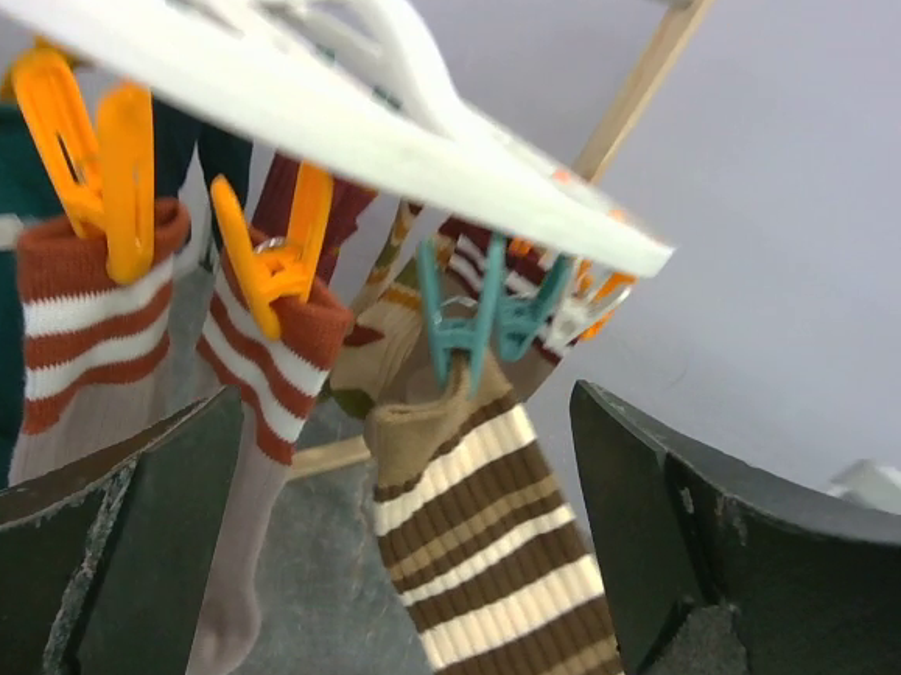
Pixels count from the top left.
Operator: Scanning the photo from top to bottom, do you reach the brown-and-cream striped sock at (536, 556) after the teal clip at (475, 319)?
Robot: yes
Operator: If a banner gradually covered the image from the bottom up, which of the teal clip at (475, 319) or the brown-and-cream striped sock at (536, 556) would be hidden first?
Robot: the brown-and-cream striped sock
